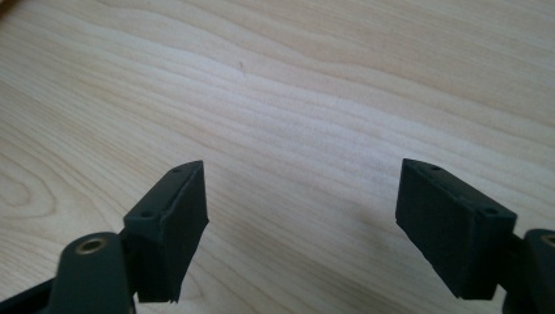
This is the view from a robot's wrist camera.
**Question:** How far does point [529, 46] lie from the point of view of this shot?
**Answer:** 14.3 cm

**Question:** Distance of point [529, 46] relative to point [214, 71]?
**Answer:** 16.1 cm

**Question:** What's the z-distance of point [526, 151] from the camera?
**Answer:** 12.4 cm

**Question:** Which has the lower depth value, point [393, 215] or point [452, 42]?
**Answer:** point [393, 215]

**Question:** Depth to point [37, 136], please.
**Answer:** 13.8 cm

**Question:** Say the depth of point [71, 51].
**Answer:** 15.7 cm

